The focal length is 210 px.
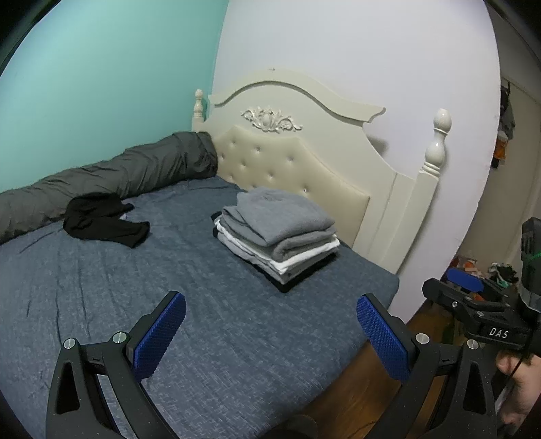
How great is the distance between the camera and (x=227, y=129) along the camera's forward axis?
101.0 centimetres

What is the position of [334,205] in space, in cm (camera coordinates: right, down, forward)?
(22.6, -4.9, 72.5)

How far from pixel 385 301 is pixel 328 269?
0.657 ft

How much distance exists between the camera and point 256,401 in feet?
0.920

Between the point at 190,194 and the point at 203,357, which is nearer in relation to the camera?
the point at 203,357

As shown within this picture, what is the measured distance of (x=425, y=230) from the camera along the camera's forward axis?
58.8cm

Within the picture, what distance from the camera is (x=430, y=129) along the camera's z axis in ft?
1.603

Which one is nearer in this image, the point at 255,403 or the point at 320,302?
the point at 255,403

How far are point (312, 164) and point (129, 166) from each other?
0.856m

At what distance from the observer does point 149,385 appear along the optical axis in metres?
0.266

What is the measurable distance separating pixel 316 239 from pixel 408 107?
540mm

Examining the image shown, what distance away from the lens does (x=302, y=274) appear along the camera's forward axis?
59.5cm

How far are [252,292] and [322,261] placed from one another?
24.3 centimetres

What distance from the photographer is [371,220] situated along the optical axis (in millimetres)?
655

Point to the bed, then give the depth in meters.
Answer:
(236, 339), 0.407 meters

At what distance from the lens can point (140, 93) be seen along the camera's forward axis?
87.9 centimetres

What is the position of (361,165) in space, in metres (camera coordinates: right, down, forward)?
(0.293, -0.177, 0.630)

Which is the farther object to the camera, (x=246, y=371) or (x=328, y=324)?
(x=328, y=324)
